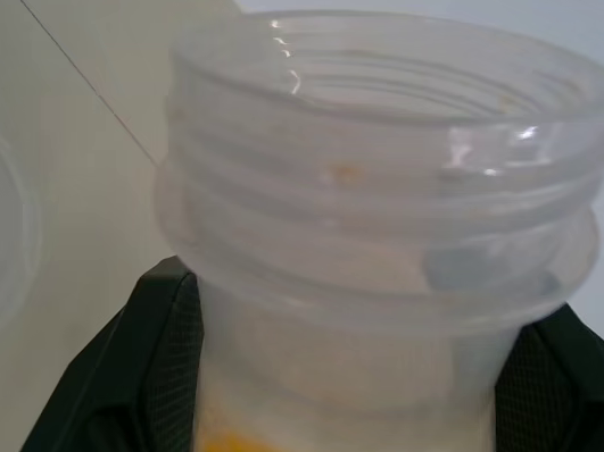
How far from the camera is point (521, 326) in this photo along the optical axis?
0.215 feet

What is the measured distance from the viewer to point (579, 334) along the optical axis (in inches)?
2.86

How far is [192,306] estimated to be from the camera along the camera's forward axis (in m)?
0.07

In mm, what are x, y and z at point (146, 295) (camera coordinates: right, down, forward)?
(-25, 11, 71)

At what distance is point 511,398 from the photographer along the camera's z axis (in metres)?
0.07

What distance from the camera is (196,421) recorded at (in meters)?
0.08

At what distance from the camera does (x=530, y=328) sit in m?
0.07

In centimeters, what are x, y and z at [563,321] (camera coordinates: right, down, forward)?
(4.1, 1.5, 6.9)

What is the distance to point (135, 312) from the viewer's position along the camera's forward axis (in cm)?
6.9

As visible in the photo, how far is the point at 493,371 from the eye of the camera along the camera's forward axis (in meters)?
0.07

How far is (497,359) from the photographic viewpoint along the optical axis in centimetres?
6.3
